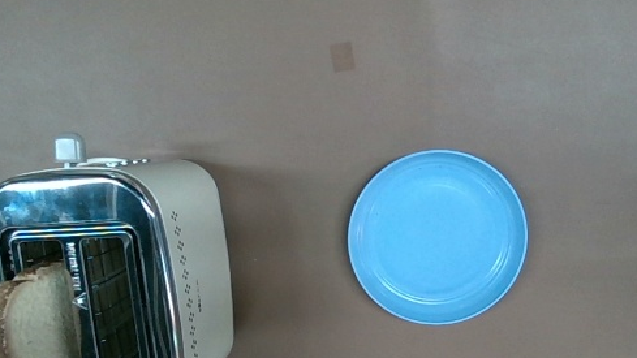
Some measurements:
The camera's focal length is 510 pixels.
Ranking the toaster and the blue plate by depth, the farther comes out as the blue plate.
The width across the blue plate works out to 7.8 inches.
The slice at (30, 316) is at a depth of 15.5 inches.
